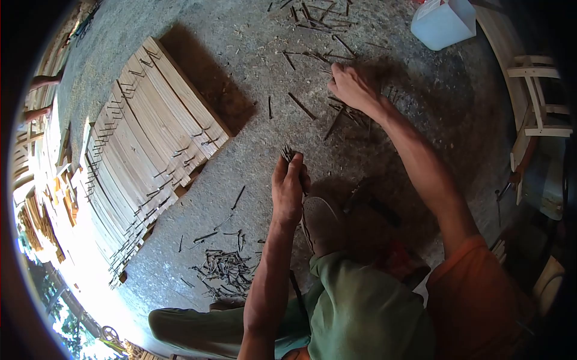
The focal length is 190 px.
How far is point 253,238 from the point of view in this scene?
494mm

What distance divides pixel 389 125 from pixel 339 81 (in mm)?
131

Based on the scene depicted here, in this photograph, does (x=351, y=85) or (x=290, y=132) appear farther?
(x=290, y=132)

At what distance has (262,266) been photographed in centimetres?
29.6

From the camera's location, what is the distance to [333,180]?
450mm

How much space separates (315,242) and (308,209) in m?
0.078

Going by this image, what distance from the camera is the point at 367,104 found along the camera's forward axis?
303 millimetres

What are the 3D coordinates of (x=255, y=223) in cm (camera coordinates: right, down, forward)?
(-11.1, 11.7, 48.2)

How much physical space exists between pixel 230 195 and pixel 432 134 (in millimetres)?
600

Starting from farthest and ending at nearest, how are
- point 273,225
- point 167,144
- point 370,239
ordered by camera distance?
1. point 370,239
2. point 167,144
3. point 273,225

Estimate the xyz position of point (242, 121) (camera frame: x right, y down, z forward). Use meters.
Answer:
(-0.128, -0.140, 0.405)

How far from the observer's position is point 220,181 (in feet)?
1.463

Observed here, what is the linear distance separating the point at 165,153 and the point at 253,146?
9.05 inches

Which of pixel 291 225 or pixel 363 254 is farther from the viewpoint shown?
pixel 363 254

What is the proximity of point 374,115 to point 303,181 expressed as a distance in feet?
0.598

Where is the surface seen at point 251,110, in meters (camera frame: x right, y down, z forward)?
(-0.104, -0.164, 0.399)

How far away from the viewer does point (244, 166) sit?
43.6cm

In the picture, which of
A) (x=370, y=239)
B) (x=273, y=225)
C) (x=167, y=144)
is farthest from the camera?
(x=370, y=239)

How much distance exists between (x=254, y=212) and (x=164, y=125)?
330mm

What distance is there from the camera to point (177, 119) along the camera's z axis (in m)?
0.350

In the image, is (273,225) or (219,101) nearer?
(273,225)

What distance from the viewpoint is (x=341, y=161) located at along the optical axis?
436 mm

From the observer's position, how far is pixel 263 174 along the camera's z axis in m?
0.442
